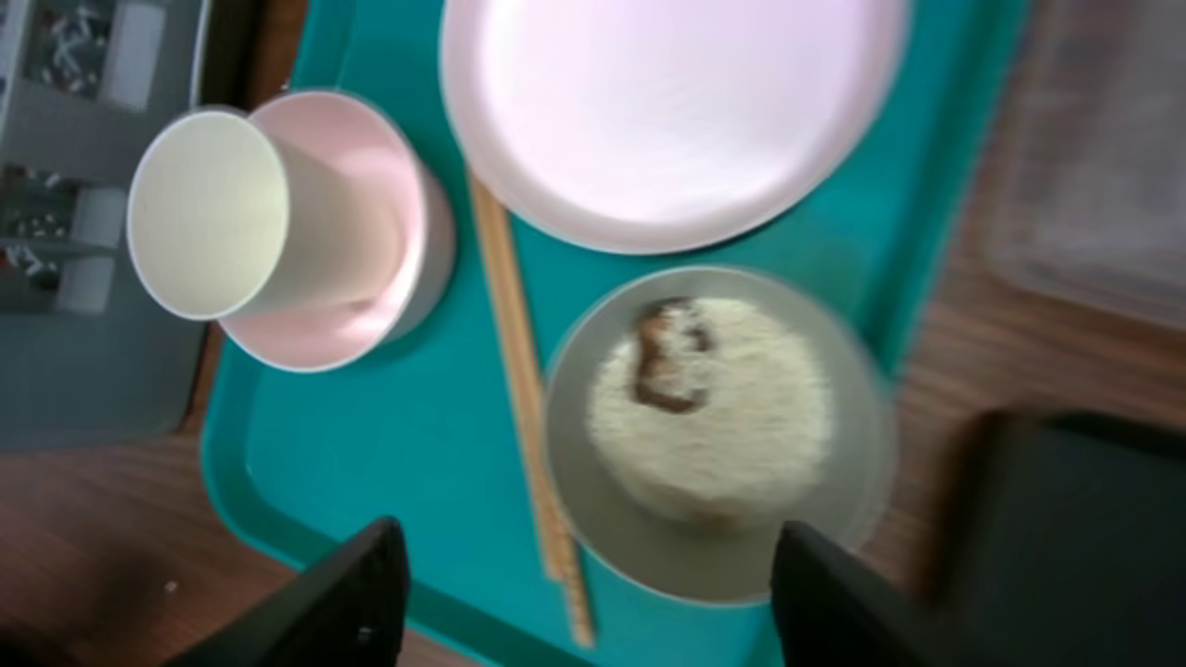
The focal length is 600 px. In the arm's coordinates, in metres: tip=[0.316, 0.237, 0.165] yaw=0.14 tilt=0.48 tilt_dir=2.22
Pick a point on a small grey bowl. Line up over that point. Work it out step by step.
Small grey bowl: at (701, 566)
Going straight down, the gripper lands at: (681, 417)
Error right in the image ≈ 0.010 m
Error up in the image ≈ -0.054 m
Image right, in the arm's axes = (cos(yaw), sin(yaw)) = (cos(0.14), sin(0.14)) = (0.990, 0.140)
Image up, in the arm's axes = (-sin(yaw), cos(yaw)) = (-0.140, 0.990)
Move = error right · image right + error up · image up = 0.010 · (0.990, 0.140) + (-0.054) · (-0.140, 0.990) = (0.017, -0.052) m
Target = tip + move = (0.316, 0.237) + (0.017, -0.052) = (0.333, 0.185) m
Length of the move = √(0.017² + (-0.052)²) = 0.055 m
Lined up before the move (within 0.02 m)? 0.055 ≥ 0.02, so no
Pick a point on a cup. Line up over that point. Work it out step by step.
Cup: at (262, 238)
Going straight down, the gripper lands at: (681, 417)
Error right in the image ≈ -0.146 m
Error up in the image ≈ 0.066 m
Image right, in the arm's axes = (cos(yaw), sin(yaw)) = (cos(0.14), sin(0.14)) = (0.990, 0.140)
Image up, in the arm's axes = (-sin(yaw), cos(yaw)) = (-0.140, 0.990)
Move = error right · image right + error up · image up = -0.146 · (0.990, 0.140) + 0.066 · (-0.140, 0.990) = (-0.154, 0.045) m
Target = tip + move = (0.316, 0.237) + (-0.154, 0.045) = (0.162, 0.282) m
Length of the move = √((-0.154)² + 0.045²) = 0.160 m
Lined up before the move (within 0.02 m)? 0.160 ≥ 0.02, so no
